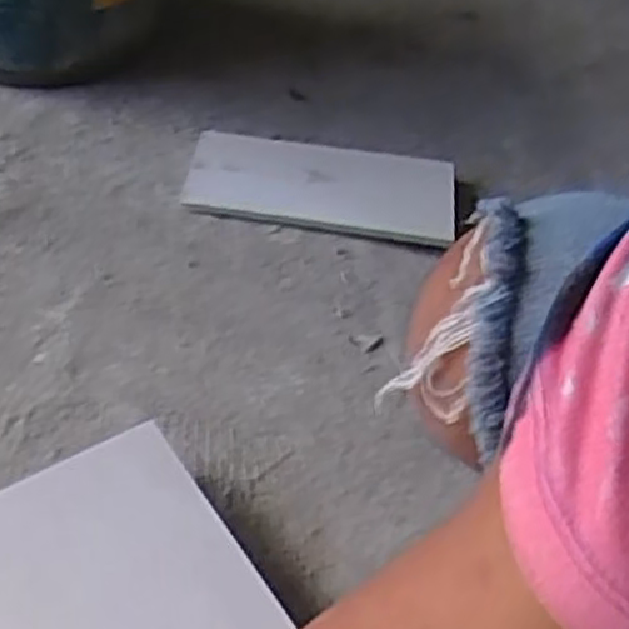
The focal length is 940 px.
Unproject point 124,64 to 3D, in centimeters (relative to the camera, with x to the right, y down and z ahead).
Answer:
(-18.9, -25.0, 90.8)

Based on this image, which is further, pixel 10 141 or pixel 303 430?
pixel 10 141

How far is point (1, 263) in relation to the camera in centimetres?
73.5

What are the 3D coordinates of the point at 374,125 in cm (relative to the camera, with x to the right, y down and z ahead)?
(5.6, -18.1, 90.5)

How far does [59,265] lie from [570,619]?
1.877 ft

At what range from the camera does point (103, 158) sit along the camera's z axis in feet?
2.75

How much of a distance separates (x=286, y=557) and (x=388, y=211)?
1.085 ft

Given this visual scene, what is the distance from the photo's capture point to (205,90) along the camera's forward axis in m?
0.93

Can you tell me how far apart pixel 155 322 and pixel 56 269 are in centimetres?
9.4

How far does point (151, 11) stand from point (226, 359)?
0.39m

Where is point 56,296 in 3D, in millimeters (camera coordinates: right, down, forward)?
(-204, -14, 724)

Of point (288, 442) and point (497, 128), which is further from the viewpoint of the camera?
point (497, 128)

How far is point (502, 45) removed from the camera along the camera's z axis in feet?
3.50

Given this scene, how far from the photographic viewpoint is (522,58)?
1.06 metres

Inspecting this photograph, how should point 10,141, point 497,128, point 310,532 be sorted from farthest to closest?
point 497,128 > point 10,141 > point 310,532

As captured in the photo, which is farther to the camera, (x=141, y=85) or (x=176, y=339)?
(x=141, y=85)

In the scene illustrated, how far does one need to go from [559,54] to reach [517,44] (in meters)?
0.05

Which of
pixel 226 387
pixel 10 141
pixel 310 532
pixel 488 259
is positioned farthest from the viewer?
pixel 10 141

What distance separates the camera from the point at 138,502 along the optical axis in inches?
22.58

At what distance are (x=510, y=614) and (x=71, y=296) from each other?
529mm

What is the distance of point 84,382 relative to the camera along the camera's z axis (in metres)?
0.68

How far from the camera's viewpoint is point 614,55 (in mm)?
1072

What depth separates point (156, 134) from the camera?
2.857ft
